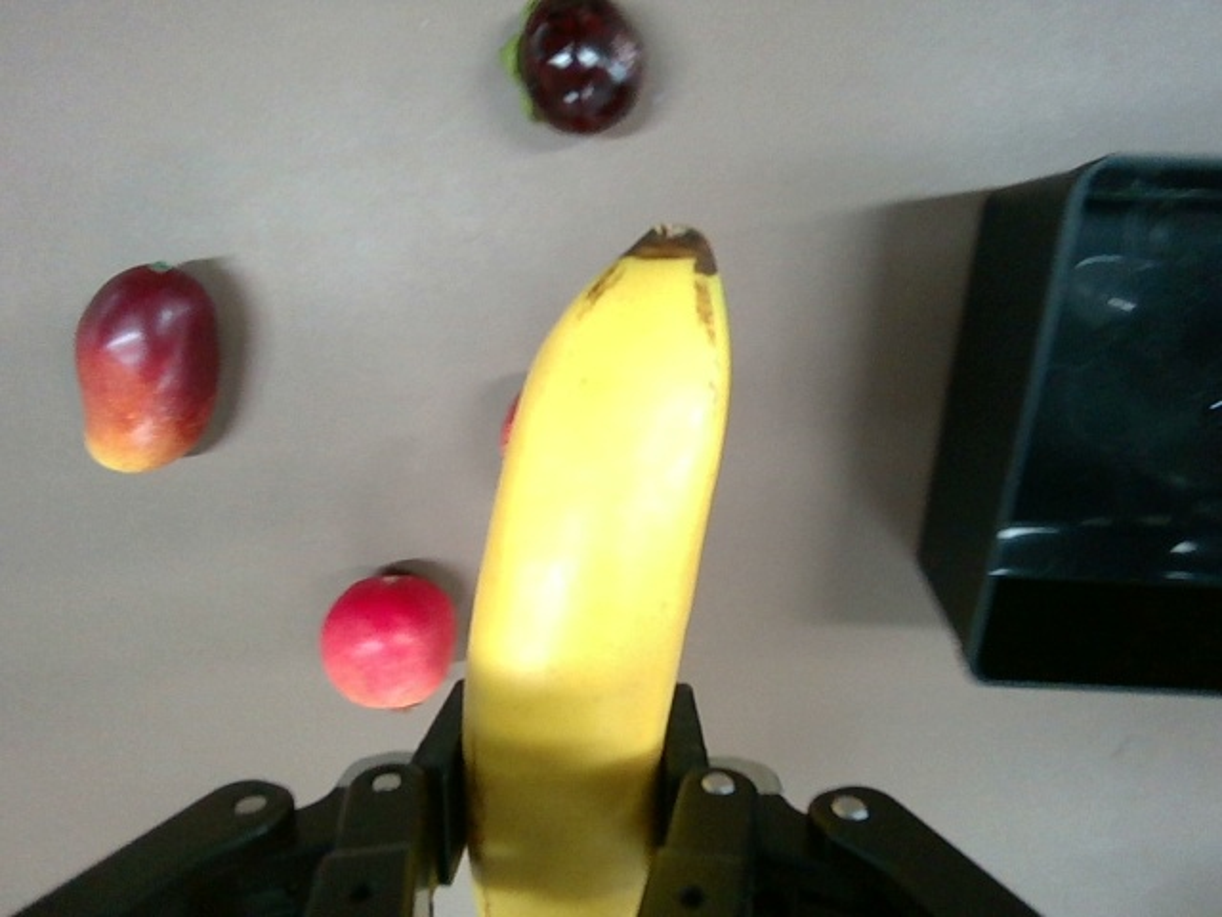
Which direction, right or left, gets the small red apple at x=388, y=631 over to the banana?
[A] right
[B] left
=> [A]
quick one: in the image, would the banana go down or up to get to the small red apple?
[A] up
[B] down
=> [B]
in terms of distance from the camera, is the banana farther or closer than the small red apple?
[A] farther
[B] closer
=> [B]
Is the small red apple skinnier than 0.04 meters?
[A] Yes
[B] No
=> [B]
